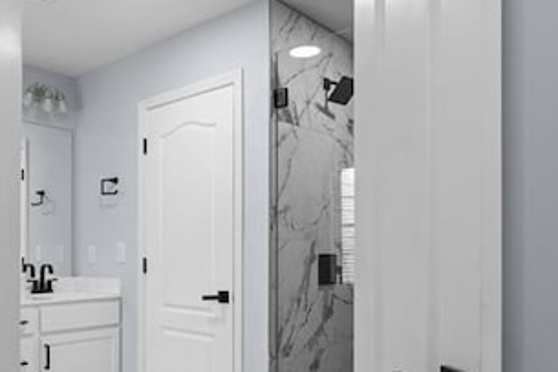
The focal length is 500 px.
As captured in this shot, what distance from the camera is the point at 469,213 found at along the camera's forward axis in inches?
36.4

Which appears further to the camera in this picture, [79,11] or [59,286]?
[59,286]

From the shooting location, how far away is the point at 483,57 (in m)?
0.93

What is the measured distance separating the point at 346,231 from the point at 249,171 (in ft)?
2.51

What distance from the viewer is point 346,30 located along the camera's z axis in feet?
10.7

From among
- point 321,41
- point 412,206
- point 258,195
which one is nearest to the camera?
point 412,206

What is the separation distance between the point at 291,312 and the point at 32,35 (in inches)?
88.7

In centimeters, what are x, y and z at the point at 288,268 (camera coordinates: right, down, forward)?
(3, 45, 270)

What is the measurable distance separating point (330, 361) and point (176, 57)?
2049 millimetres

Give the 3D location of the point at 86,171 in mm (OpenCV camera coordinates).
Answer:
(-1400, -113, 3450)

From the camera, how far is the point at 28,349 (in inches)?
101

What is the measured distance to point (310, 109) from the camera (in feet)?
9.87

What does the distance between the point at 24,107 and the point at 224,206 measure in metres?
1.64

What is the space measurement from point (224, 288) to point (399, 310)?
1.73 meters

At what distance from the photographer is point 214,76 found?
287cm

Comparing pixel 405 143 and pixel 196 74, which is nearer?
pixel 405 143

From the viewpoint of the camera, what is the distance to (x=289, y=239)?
2.74 meters

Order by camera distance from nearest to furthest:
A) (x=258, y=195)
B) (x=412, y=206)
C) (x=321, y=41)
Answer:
(x=412, y=206) < (x=258, y=195) < (x=321, y=41)

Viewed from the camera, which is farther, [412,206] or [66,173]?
[66,173]

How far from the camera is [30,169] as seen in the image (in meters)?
3.27

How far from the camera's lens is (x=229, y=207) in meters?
2.72

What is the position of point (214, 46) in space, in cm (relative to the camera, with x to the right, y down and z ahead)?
(-39, -77, 291)

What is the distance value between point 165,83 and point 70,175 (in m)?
1.06
